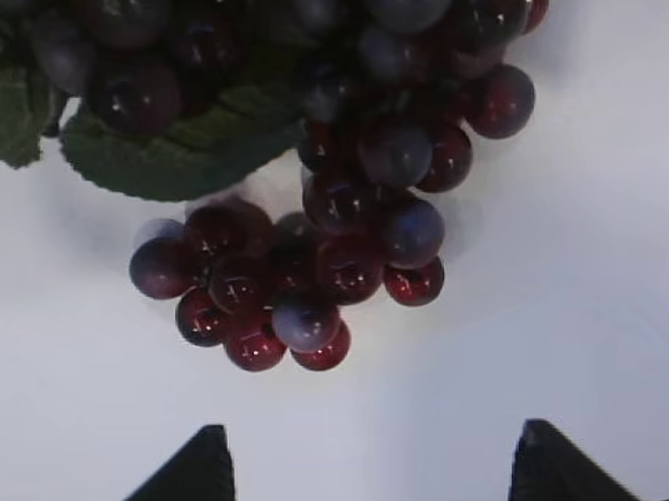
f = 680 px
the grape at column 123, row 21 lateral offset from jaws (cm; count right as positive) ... -4.7
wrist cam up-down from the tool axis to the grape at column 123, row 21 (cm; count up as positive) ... 6.7
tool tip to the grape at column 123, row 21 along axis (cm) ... 4.6
